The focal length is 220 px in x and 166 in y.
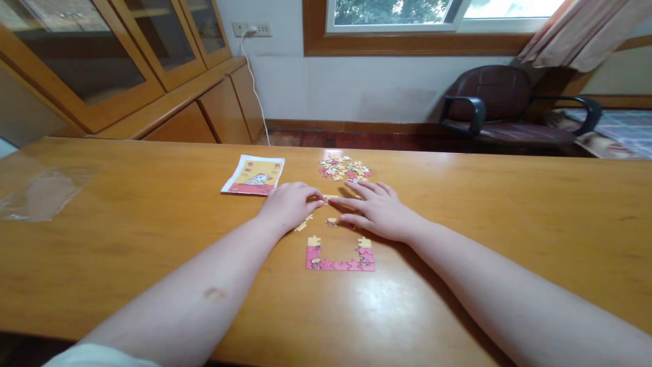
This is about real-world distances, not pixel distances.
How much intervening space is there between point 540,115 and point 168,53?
256.6cm

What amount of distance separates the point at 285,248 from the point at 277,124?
1820 mm

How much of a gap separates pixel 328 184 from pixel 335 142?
1.488 meters

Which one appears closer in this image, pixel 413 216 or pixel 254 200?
pixel 413 216

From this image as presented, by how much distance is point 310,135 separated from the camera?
1.899 meters

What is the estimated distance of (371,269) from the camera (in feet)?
1.122

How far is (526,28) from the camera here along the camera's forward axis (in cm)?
124.6

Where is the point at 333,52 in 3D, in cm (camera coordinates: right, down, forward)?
(4.6, -115.6, 137.7)

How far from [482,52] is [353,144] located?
44.08 inches

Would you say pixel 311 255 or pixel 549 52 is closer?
pixel 311 255

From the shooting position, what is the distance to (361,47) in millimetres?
1388

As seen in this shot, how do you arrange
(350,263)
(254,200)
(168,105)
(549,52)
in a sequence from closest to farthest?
(350,263) → (254,200) → (168,105) → (549,52)

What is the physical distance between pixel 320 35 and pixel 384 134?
102.9 cm

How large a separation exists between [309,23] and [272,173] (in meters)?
1.439

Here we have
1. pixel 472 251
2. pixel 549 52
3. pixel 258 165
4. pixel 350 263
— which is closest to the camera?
pixel 472 251

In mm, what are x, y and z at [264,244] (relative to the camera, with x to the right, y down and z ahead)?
(-86, 111, 299)

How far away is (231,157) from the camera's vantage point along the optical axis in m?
0.515

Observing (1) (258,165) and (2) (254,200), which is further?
(1) (258,165)

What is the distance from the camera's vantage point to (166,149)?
537 mm

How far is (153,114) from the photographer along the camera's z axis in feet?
2.267

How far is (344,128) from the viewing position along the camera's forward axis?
1904 millimetres

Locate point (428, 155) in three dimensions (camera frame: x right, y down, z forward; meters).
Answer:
(0.250, -0.096, 0.567)

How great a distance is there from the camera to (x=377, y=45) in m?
1.376
